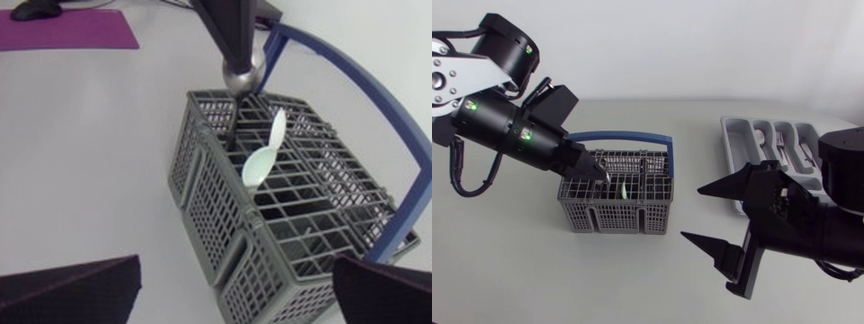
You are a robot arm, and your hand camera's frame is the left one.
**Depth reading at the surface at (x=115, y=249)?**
~31.9 centimeters

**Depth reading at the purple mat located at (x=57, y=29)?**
~64.9 centimeters

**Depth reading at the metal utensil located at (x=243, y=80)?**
~21.0 centimeters

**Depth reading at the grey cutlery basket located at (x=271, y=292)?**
~22.6 centimeters

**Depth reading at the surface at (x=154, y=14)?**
~86.3 centimeters

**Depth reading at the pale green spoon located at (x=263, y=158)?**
~25.3 centimeters

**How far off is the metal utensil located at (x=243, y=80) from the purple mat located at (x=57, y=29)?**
~60.9 centimeters

